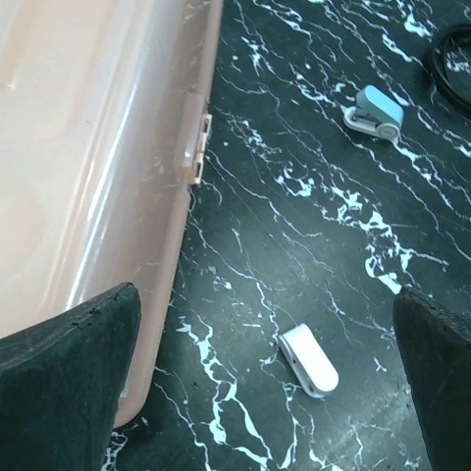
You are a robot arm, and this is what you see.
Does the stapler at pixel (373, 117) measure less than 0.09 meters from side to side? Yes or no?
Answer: yes
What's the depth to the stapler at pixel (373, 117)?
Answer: approximately 0.49 meters
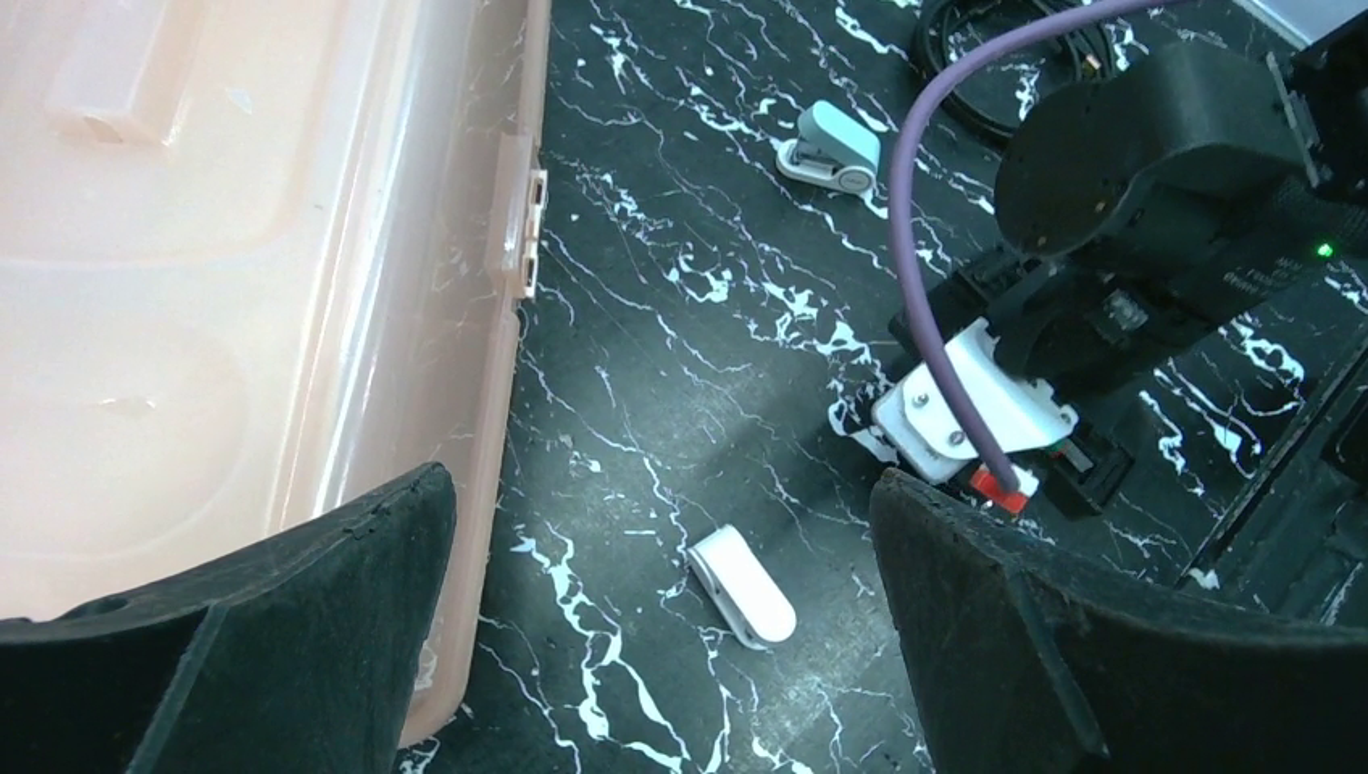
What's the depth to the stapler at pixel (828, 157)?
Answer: approximately 0.47 meters
